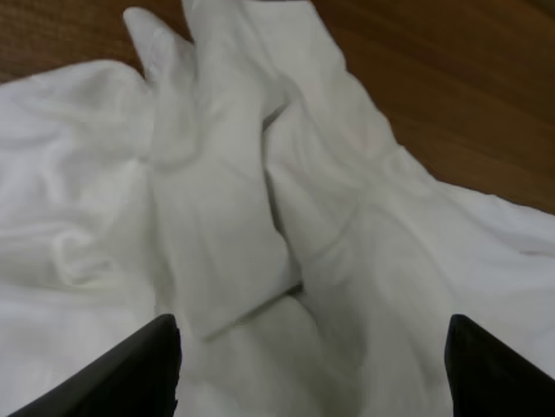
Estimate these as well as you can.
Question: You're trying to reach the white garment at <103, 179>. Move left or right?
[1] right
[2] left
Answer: 2

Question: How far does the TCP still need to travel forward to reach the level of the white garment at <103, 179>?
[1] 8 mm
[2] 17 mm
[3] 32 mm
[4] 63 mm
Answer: 4

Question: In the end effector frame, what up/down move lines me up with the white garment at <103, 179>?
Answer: Up 10 mm.

